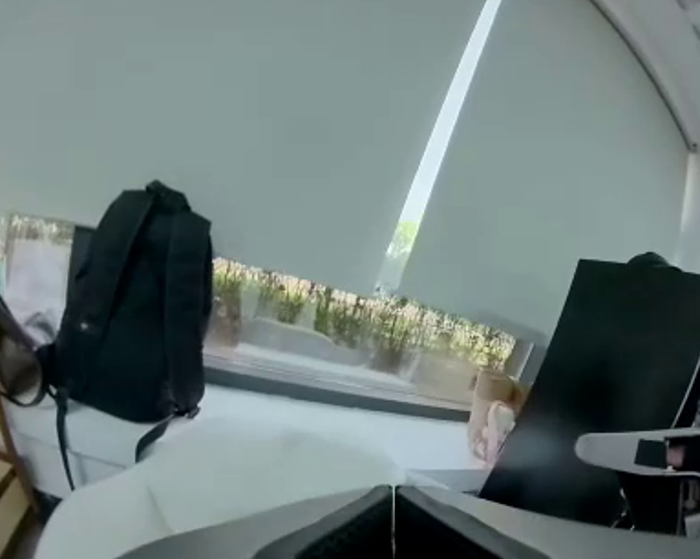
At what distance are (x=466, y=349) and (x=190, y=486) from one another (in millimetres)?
1140

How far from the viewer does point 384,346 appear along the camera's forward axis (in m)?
1.131

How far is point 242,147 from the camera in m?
0.685

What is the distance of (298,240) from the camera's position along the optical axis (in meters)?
0.743

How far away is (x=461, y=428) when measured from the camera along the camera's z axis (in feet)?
2.889

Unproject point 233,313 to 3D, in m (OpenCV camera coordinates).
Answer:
(-0.417, 0.108, 0.962)

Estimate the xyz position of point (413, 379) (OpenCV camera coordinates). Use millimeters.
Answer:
(277, 432, 1123)

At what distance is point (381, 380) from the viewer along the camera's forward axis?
1043mm

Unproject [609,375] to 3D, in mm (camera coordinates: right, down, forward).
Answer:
(566, 179, 418)

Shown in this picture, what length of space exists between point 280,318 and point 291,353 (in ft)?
0.485

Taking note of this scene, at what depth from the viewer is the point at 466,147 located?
771 millimetres

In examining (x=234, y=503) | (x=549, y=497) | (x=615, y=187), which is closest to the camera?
(x=234, y=503)

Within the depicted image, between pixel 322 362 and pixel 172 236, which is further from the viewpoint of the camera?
pixel 322 362

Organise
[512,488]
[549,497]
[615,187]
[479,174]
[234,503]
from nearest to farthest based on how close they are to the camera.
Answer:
[234,503] < [549,497] < [512,488] < [479,174] < [615,187]

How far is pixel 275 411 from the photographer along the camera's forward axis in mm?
698

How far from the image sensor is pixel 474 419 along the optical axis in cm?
78.7

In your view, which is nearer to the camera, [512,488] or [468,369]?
[512,488]

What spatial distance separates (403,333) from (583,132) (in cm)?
113.5

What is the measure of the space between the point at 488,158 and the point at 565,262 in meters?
0.498

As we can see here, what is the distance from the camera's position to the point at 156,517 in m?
0.278

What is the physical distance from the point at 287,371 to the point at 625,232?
162.1cm

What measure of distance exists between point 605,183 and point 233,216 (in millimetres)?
1402

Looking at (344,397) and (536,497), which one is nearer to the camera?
(536,497)
